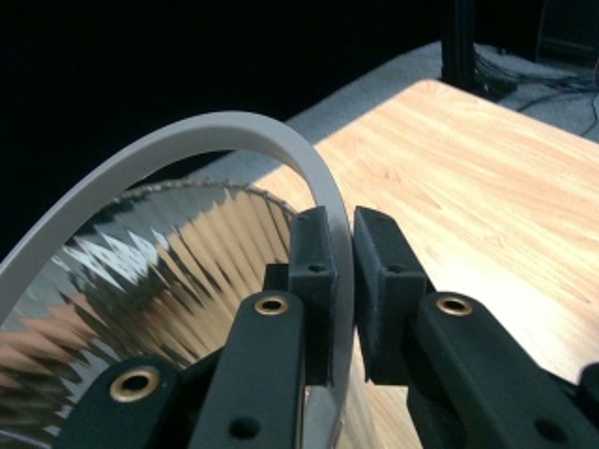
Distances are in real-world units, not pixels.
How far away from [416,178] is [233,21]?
0.926 meters

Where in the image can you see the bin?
[135,281]

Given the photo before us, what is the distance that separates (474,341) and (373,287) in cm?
2.2

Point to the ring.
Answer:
[186, 141]

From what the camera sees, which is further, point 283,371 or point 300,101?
point 300,101

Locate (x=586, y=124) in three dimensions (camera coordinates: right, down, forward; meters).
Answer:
(0.944, -0.329, 1.328)

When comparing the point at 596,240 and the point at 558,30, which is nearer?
the point at 596,240

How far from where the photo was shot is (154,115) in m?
1.213

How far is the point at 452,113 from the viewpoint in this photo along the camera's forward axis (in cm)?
60.1

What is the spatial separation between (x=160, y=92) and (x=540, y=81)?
1336mm

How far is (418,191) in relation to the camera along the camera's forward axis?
51.3cm

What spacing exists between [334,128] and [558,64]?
823mm

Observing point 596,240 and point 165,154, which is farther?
point 596,240

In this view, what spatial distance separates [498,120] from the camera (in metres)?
0.559

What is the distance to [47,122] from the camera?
1.077m

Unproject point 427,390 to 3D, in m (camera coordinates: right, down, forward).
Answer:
(0.023, 0.030, 0.073)

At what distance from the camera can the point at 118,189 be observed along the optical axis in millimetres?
210

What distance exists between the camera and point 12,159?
107.9 centimetres

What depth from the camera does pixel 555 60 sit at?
56.32 inches
